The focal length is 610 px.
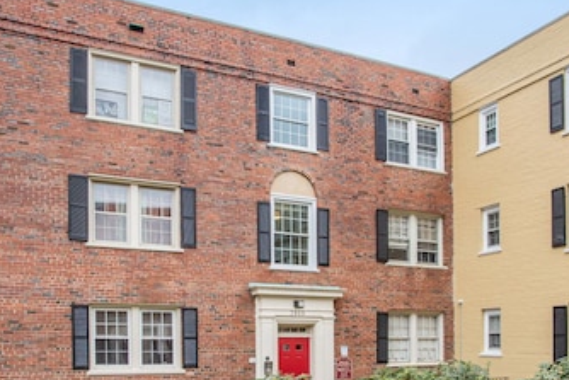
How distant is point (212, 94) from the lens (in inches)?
562

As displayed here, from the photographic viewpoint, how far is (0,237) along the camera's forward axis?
11771 mm

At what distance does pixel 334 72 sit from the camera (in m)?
15.9

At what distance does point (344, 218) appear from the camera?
15.4 metres

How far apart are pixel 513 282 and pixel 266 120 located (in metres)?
7.21

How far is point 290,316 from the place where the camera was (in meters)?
14.1

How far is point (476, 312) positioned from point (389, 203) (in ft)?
12.1

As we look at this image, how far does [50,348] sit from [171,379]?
8.36ft

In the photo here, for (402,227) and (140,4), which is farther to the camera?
(402,227)

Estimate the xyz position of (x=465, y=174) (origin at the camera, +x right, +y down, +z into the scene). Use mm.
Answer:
(4970, -395, 16651)

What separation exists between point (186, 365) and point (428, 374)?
5169 millimetres

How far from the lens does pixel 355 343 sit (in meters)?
14.9

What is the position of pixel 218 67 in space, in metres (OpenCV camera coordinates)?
(-1.52, -2.82, 14.47)

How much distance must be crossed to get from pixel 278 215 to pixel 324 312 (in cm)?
260

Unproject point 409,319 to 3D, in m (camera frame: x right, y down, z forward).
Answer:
(3.37, 3.49, 15.99)

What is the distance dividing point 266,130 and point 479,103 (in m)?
5.98

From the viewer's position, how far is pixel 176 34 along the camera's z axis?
14126mm

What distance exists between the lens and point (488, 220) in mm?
15932

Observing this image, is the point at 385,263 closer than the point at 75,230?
No

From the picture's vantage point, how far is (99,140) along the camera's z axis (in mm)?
12991

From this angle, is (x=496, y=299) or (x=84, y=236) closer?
(x=84, y=236)
